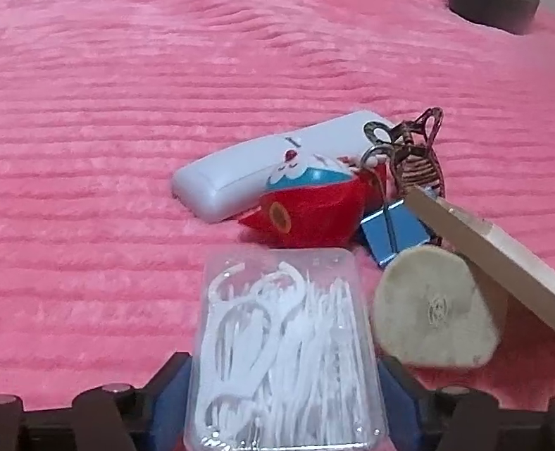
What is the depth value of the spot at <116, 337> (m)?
0.183 meters
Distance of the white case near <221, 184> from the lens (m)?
0.245 meters
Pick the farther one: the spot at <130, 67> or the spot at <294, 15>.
the spot at <294, 15>
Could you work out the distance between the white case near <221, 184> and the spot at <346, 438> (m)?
0.149 meters
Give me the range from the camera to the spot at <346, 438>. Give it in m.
0.123 meters
